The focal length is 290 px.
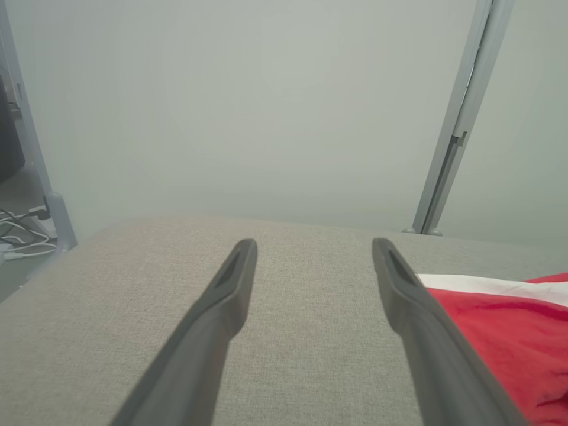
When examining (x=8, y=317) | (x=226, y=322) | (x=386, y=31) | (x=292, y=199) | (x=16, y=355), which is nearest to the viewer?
(x=226, y=322)

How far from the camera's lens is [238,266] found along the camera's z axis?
90 mm

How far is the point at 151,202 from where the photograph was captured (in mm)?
792

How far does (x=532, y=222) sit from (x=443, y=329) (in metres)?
0.896

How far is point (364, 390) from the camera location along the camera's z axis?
0.676 feet

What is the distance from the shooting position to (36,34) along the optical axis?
65.5 centimetres

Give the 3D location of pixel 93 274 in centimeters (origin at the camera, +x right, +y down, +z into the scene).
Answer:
(-20.7, 6.8, 33.6)

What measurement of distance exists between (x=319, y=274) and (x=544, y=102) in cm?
69.5

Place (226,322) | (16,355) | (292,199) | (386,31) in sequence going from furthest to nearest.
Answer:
(292,199) > (386,31) > (16,355) > (226,322)

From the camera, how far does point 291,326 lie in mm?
262

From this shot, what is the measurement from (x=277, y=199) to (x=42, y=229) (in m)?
0.975

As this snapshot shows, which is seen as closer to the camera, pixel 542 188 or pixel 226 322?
pixel 226 322

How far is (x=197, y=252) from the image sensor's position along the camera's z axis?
37.5 centimetres

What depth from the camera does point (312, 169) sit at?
0.710m

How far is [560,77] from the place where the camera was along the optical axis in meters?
0.569

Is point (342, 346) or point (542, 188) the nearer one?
point (342, 346)

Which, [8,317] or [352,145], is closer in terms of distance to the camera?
[8,317]

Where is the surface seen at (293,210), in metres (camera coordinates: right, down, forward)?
(0.027, -0.006, 0.754)

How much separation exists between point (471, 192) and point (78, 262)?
80.0 cm

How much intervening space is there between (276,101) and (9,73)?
0.589 m

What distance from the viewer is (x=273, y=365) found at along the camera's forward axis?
22.7 centimetres

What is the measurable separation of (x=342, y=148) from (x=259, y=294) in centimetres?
48.0

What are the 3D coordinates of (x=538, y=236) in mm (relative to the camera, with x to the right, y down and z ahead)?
(701, 63, 709)
